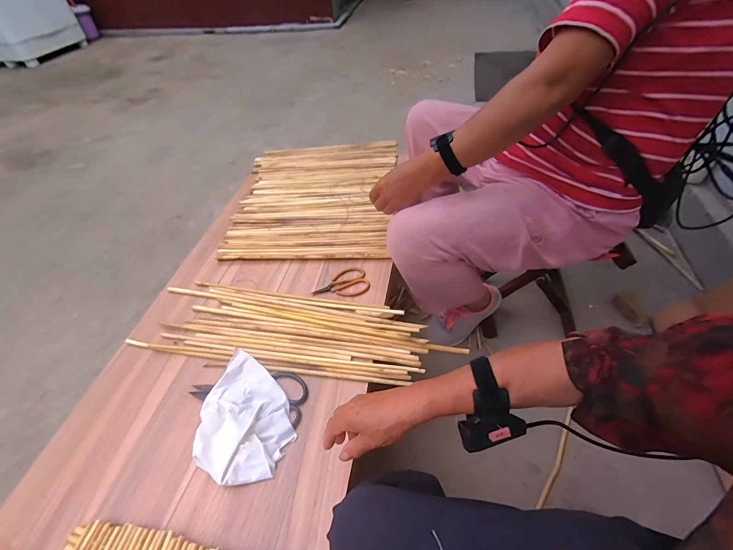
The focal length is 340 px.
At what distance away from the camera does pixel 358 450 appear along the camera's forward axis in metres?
0.39

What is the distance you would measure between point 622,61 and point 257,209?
0.78m

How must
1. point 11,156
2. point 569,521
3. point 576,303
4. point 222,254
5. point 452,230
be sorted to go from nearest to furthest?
point 569,521 → point 452,230 → point 222,254 → point 576,303 → point 11,156

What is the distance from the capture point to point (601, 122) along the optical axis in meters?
0.55

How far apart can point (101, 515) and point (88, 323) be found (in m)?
0.78

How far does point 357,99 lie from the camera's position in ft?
5.80

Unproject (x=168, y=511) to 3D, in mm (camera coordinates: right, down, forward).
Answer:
(-274, 328, 473)

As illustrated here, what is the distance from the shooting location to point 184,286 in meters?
0.74

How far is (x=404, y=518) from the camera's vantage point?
0.36m

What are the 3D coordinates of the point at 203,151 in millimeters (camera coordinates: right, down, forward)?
(-797, -600, 1665)

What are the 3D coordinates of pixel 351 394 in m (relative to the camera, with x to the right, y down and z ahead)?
(-0.026, 0.199, 0.566)

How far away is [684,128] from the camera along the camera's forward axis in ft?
1.71

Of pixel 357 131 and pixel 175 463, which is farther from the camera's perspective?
pixel 357 131

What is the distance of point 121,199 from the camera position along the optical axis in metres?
1.43

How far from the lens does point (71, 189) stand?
146.4 centimetres

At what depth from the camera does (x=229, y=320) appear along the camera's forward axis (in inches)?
26.41

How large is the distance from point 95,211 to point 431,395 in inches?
62.04

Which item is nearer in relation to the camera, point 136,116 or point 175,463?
point 175,463

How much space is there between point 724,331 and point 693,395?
0.05 m

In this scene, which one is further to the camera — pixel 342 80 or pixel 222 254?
pixel 342 80

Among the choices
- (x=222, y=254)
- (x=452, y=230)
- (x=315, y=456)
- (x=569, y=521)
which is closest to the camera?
(x=569, y=521)

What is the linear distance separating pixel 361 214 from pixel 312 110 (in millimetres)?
1209

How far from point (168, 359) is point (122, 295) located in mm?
630
